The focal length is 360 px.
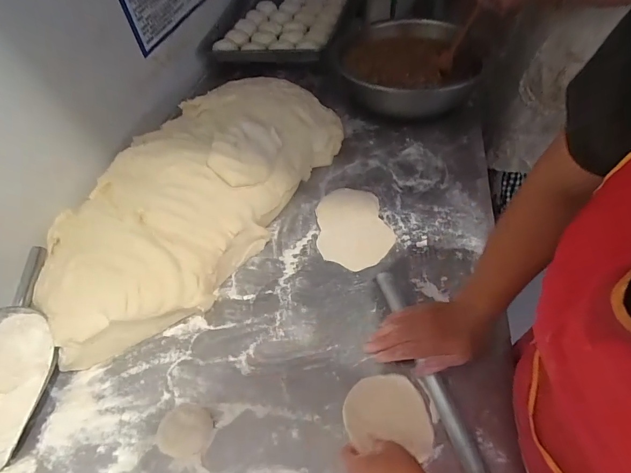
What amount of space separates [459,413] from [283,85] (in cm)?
72.5

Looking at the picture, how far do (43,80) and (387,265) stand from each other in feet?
2.296

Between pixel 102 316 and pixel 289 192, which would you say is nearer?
pixel 102 316

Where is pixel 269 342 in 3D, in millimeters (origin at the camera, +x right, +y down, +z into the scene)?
(-71, 162, 540)

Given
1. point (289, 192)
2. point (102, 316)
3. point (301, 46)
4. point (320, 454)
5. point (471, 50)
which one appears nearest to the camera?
point (320, 454)

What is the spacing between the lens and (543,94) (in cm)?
89.5

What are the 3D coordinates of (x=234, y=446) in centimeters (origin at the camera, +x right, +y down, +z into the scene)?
(-10.4, 26.8, 45.4)

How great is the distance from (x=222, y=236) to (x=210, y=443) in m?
0.299

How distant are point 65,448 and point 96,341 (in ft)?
0.434

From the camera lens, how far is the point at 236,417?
47.4 cm

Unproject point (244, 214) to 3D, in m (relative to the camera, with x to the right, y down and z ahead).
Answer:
(-0.123, -0.039, 0.620)

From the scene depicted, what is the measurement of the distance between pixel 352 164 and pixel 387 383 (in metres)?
0.465

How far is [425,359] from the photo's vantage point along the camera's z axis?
0.480 m

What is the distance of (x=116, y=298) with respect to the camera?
50.8cm

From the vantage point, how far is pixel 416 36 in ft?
3.189

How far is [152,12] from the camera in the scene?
83.9cm

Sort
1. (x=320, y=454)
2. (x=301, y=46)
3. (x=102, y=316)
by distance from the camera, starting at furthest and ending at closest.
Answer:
(x=301, y=46)
(x=102, y=316)
(x=320, y=454)

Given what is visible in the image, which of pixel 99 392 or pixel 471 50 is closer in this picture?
pixel 99 392

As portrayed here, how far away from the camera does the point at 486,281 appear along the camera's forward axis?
0.458 meters

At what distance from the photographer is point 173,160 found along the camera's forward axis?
0.644 m

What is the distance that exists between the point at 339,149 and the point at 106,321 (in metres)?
0.556

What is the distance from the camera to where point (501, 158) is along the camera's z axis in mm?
1031

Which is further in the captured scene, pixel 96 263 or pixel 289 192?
pixel 289 192
